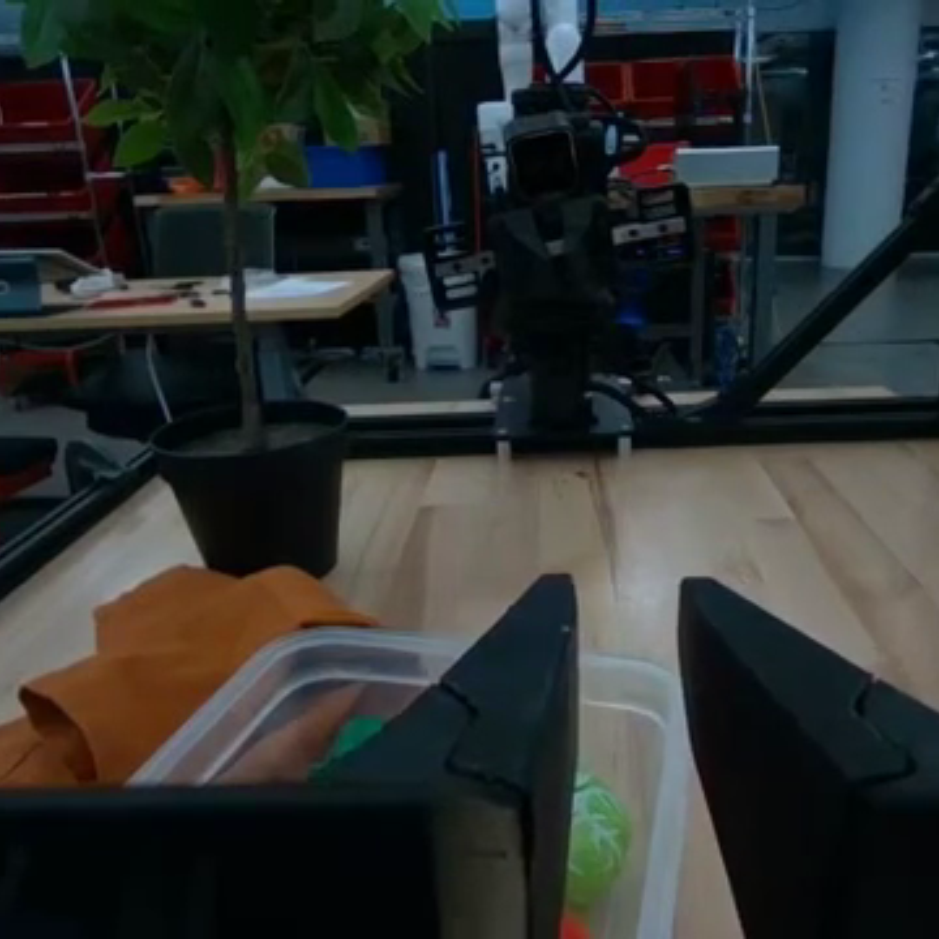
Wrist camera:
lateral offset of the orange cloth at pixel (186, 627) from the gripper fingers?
left by 0.190 m
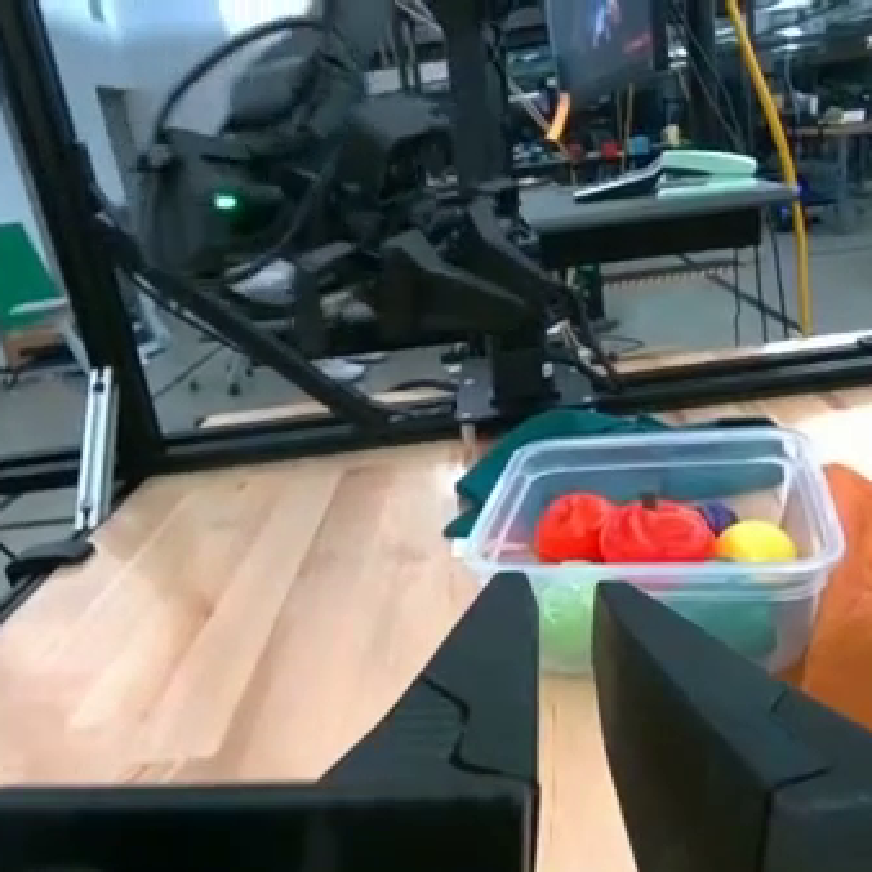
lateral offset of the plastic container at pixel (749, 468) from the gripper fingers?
right by 0.152 m
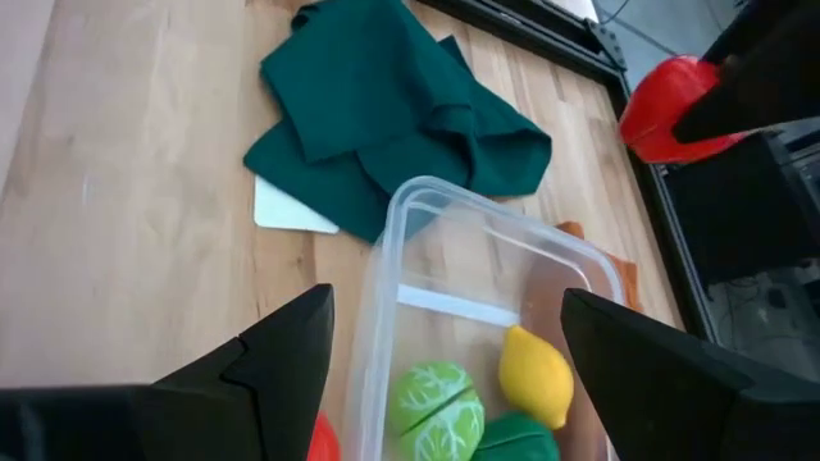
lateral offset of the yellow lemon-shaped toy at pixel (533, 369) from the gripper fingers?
right by 0.064 m
